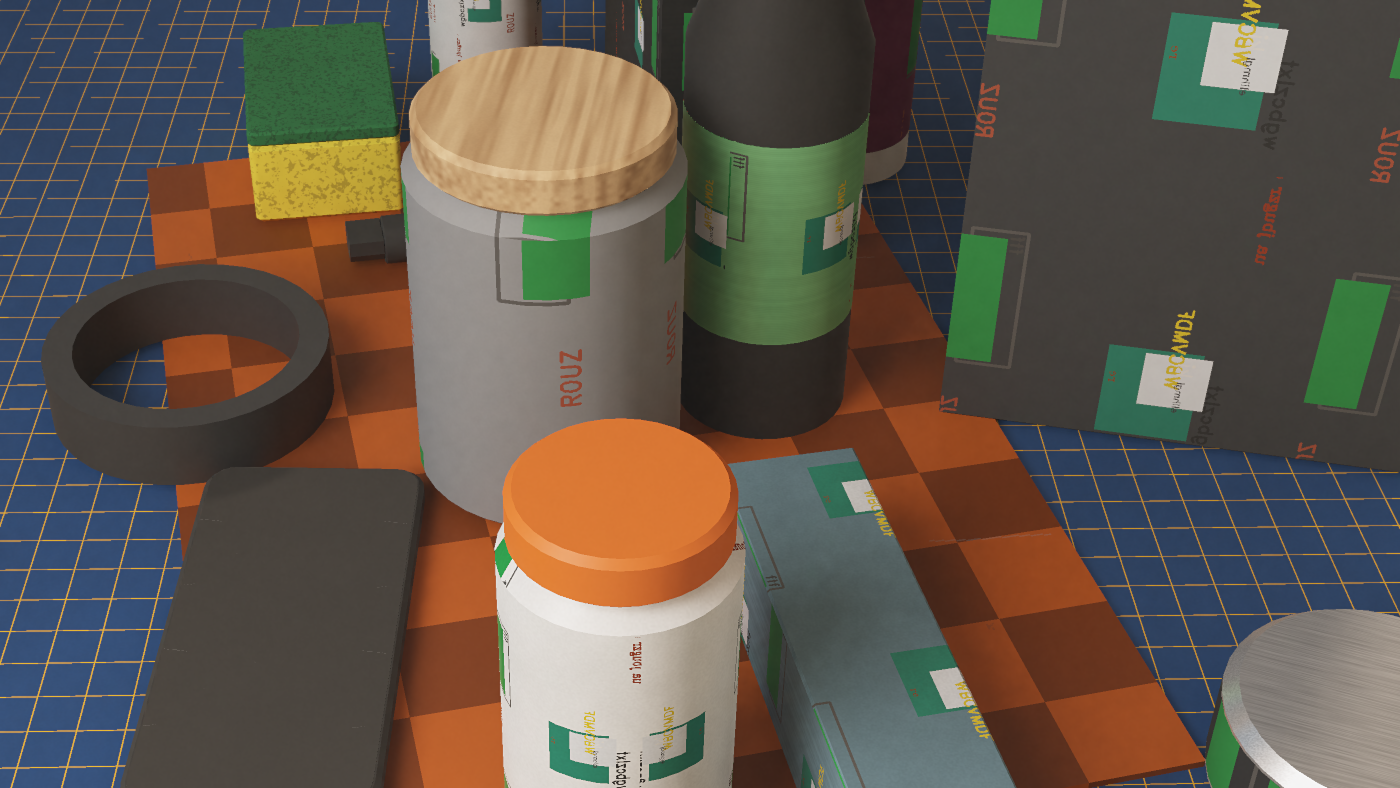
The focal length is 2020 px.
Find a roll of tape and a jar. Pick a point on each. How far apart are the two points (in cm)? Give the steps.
Roll of tape: at (192, 431), depth ≈ 65.5 cm
Jar: at (540, 257), depth ≈ 58.4 cm
Gap across the image ≈ 12.9 cm
Depth gap = 65.5 − 58.4 = 7.1 cm
Total distance = √(gap across the image² + depth gap²) = √(12.9² + 7.1²) = 14.7 cm
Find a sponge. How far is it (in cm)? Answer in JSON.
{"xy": [321, 121], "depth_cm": 78.1}
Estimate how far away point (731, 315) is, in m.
0.668
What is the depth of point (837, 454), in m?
0.625
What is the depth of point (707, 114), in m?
0.631
